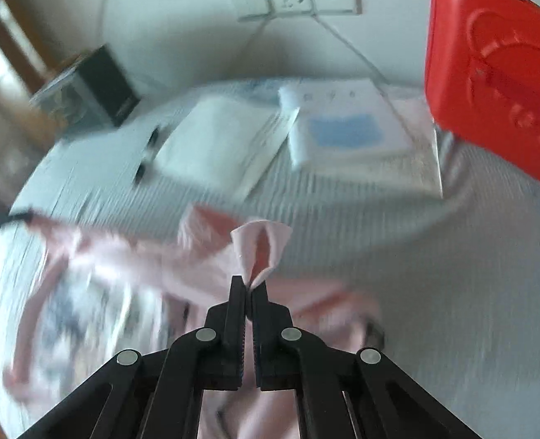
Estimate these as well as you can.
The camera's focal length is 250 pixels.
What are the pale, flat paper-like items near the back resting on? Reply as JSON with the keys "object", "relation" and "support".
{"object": "pale flat paper-like items", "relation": "on", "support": "grey surface"}
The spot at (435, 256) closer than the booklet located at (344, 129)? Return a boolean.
true
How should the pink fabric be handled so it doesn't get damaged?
Grip it gently and lift it slowly so it doesn't snag or tear.
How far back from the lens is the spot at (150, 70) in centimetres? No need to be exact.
58 cm
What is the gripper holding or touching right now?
A piece of pink fabric
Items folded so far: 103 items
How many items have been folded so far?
So far, 103 items have been folded.
